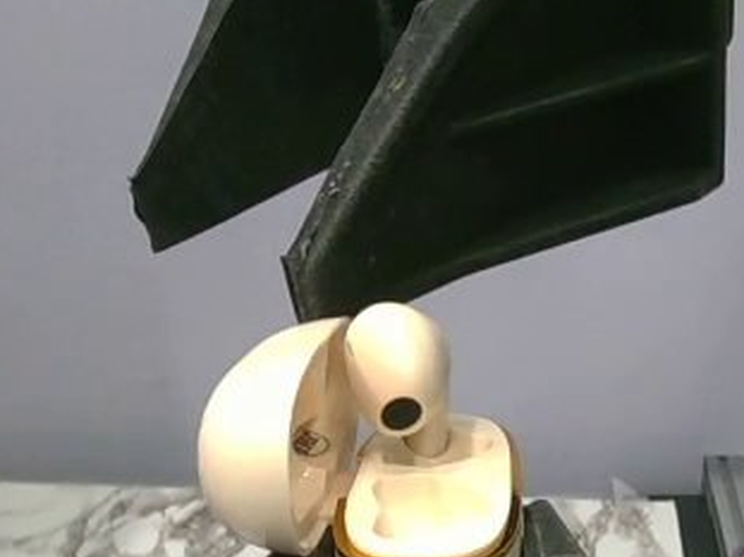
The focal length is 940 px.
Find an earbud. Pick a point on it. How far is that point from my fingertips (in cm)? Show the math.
Where the fingertips would meet: pixel (437, 524), depth ≈ 14.9 cm
Earbud: pixel (393, 345), depth ≈ 12.5 cm
Forward = object depth - fingertip depth = 12.5 - 14.9 = -2.4 cm
Right of the fingertips ≈ -0.5 cm
Down from the fingertips ≈ -2.7 cm
Total distance = √(forward² + right² + down²) = √((-2.4)² + (-0.5)² + (-2.7)²) = 3.6 cm
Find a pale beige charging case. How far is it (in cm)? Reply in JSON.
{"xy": [427, 527], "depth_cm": 11.1}
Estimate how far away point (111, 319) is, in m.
0.805
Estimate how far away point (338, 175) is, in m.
0.142
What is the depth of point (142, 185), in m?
0.177
